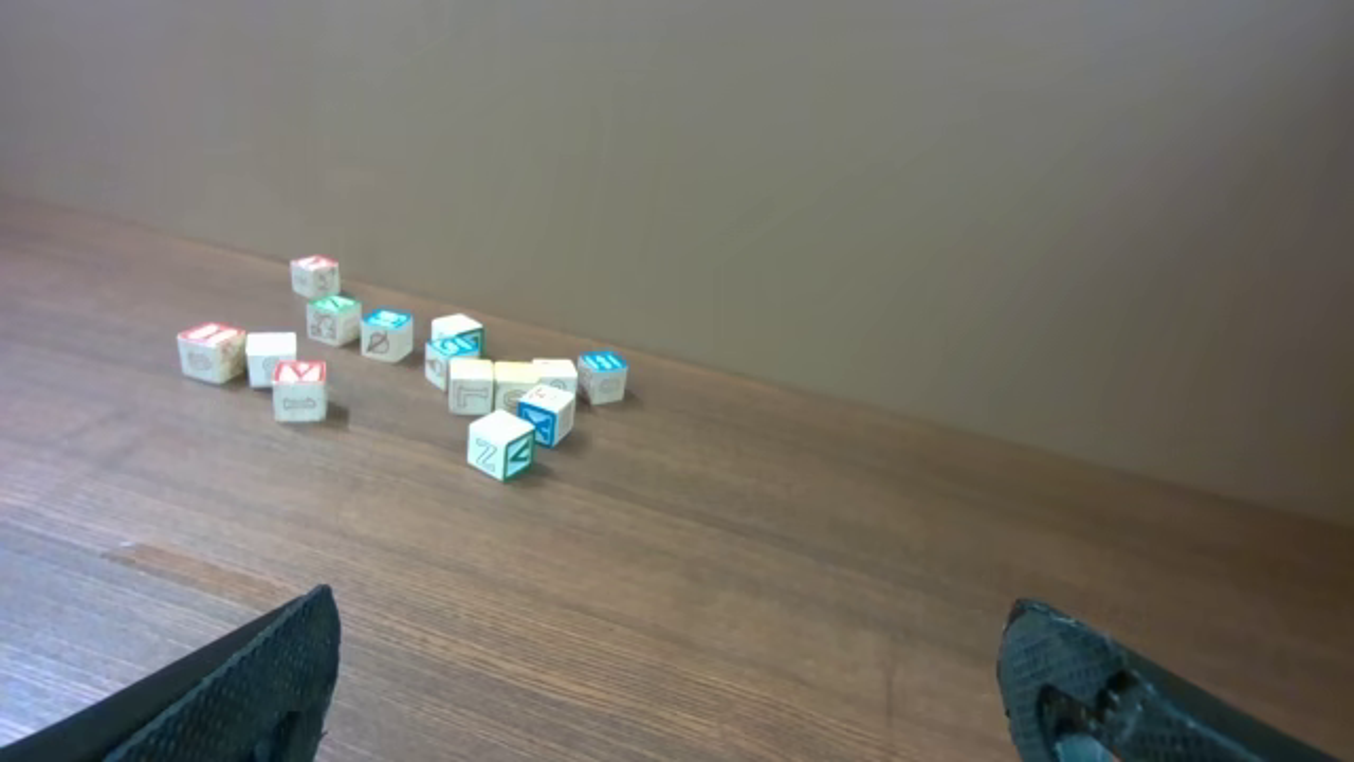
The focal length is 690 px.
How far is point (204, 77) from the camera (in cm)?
63.7
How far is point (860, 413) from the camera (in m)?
0.614
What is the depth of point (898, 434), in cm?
59.2
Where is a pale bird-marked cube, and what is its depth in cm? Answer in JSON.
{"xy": [214, 339], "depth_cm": 46.9}
